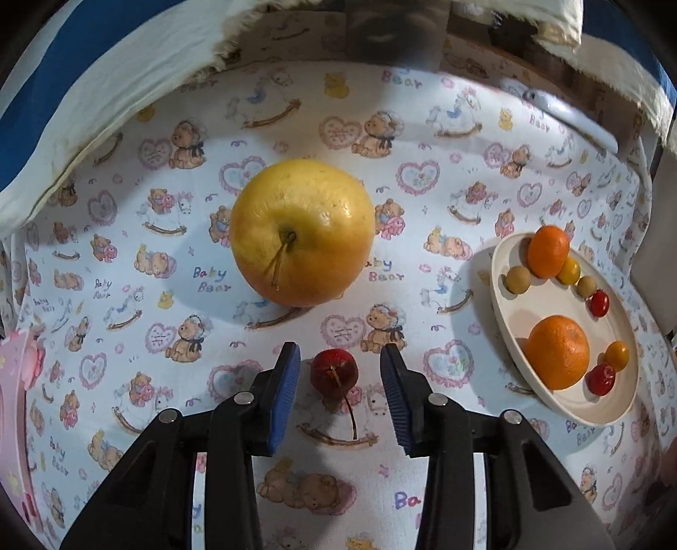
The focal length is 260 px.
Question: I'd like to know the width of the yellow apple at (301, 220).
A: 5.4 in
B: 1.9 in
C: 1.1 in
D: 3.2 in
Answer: D: 3.2 in

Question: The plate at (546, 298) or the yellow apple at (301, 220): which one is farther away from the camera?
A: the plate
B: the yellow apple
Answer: A: the plate

